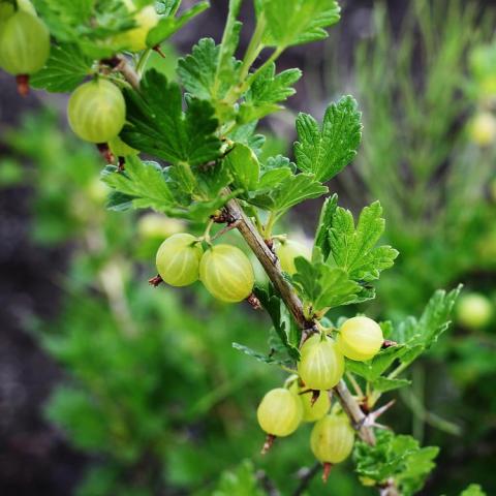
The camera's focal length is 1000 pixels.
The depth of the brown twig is 299mm.
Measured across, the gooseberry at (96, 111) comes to 16mm.
